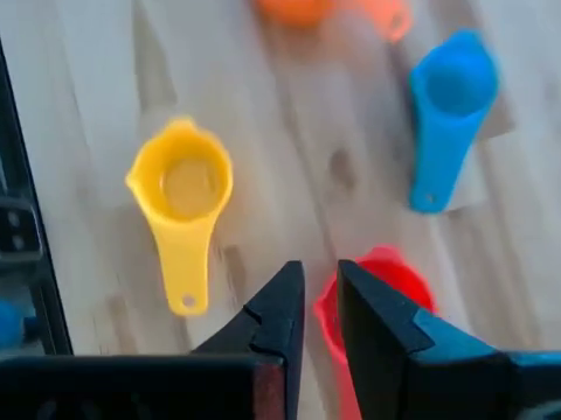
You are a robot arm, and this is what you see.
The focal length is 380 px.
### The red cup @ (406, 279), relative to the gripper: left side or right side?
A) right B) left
A)

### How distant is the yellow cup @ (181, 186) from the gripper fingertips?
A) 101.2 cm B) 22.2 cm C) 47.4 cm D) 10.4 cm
B)

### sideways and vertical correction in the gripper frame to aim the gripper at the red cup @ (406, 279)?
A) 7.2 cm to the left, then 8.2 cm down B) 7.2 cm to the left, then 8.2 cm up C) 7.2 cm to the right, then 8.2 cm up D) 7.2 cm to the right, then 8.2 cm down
D)

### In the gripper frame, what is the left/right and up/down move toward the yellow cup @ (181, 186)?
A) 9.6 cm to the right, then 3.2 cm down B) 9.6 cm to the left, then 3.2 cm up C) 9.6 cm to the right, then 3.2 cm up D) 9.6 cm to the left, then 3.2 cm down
D)

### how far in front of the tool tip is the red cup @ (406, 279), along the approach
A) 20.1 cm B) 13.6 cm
B)

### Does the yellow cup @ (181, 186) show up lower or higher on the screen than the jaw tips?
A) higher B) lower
A)

